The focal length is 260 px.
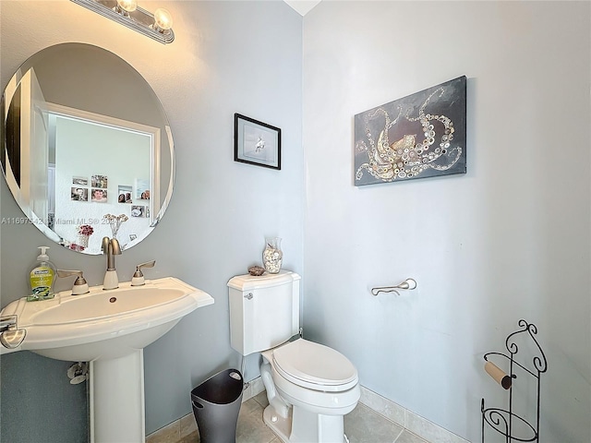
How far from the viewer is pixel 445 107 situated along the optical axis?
1222 millimetres

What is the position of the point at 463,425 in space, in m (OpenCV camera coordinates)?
(0.80, 0.98, 1.23)

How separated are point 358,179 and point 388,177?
0.19 meters

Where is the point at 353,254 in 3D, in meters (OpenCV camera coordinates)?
(0.37, 0.21, 1.65)

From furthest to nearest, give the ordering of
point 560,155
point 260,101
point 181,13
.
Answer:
point 260,101
point 181,13
point 560,155

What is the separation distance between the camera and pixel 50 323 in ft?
2.47

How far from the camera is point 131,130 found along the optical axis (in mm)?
1207

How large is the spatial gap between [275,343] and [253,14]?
6.78 feet

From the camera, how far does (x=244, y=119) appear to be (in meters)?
1.59

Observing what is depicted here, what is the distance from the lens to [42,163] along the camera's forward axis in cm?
101

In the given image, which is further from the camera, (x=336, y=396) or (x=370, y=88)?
(x=370, y=88)

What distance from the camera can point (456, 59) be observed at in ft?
4.00

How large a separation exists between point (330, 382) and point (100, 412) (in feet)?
2.89

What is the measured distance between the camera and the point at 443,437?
1285 millimetres

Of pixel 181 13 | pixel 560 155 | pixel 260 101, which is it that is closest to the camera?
pixel 560 155

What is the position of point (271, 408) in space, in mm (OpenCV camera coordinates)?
(-143, 1095, 1504)

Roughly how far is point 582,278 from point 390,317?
31.9 inches

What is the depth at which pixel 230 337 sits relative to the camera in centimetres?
153

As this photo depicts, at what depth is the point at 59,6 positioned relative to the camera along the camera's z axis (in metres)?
1.03

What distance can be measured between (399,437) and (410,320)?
0.61 m

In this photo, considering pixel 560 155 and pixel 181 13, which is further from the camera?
pixel 181 13

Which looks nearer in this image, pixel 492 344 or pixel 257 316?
pixel 492 344

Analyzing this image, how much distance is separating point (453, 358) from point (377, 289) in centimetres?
47
